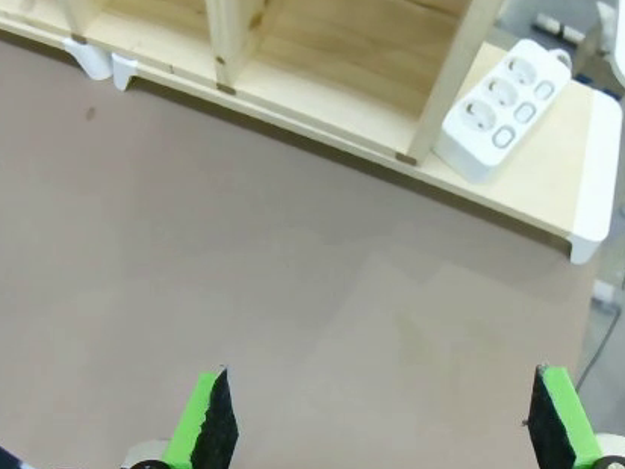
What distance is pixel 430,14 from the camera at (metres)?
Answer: It's about 0.562 m away.
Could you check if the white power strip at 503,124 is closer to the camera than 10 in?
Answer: no
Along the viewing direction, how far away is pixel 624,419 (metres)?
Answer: The camera is 1.348 m from pixel 624,419.
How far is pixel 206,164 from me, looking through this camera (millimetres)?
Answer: It's 566 mm away.
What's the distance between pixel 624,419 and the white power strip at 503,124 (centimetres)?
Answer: About 128.3 cm apart.
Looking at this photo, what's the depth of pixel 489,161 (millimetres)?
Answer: Roughly 486 mm.
